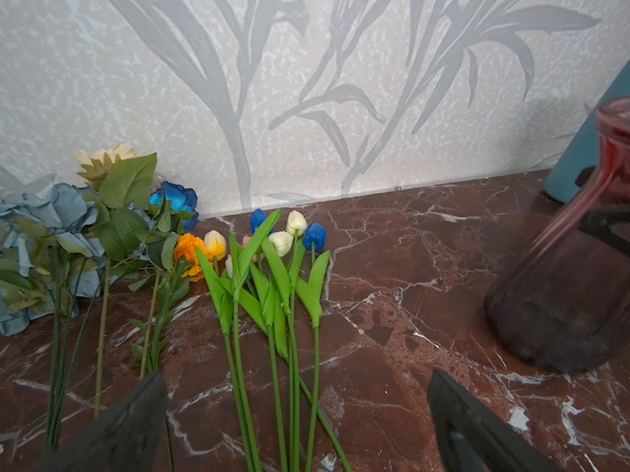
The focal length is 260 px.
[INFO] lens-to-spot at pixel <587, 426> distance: 24.8 cm
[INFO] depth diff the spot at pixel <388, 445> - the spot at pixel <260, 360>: -5.1 cm
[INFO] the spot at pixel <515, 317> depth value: 28.3 cm
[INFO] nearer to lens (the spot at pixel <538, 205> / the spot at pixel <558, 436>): the spot at pixel <558, 436>
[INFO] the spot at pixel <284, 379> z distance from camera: 26.6 cm
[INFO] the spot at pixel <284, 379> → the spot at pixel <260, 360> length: 3.3 cm
